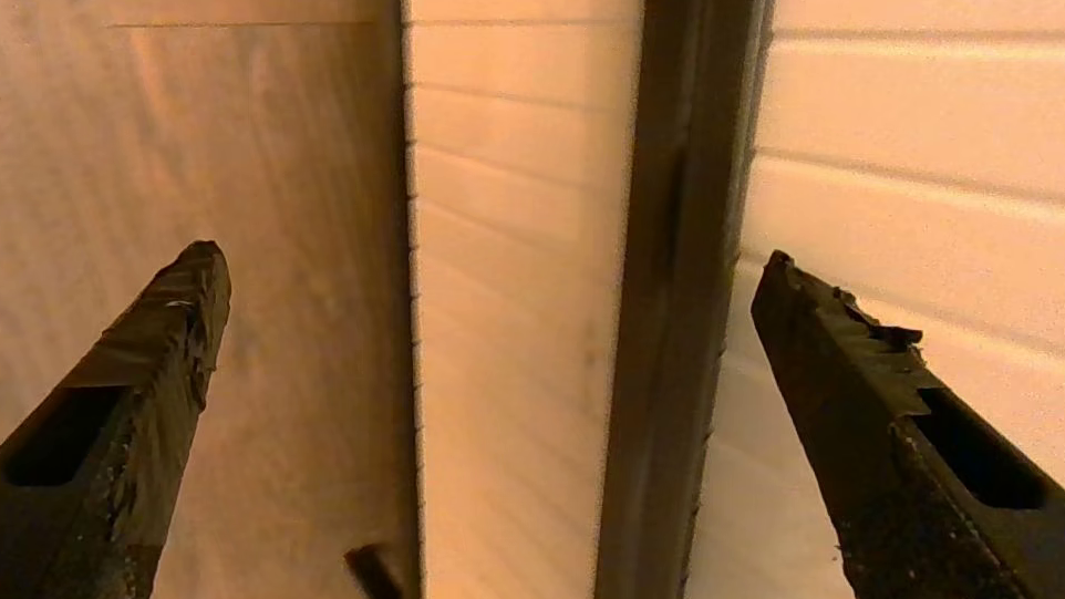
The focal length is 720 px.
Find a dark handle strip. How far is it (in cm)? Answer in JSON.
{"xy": [674, 302], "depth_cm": 15.4}
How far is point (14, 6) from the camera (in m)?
0.302
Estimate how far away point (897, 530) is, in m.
0.086
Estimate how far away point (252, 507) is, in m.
0.440
